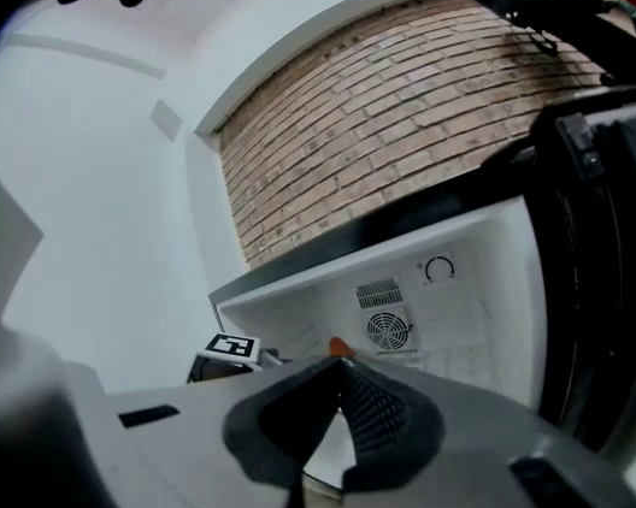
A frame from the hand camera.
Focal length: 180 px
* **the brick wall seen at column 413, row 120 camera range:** 43 cm
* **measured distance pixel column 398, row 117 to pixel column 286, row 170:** 43 cm
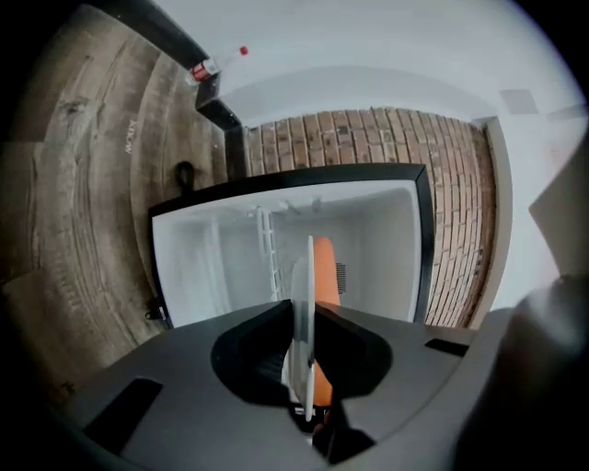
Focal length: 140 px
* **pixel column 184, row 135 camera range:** 30 cm
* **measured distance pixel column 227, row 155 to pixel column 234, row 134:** 10 cm
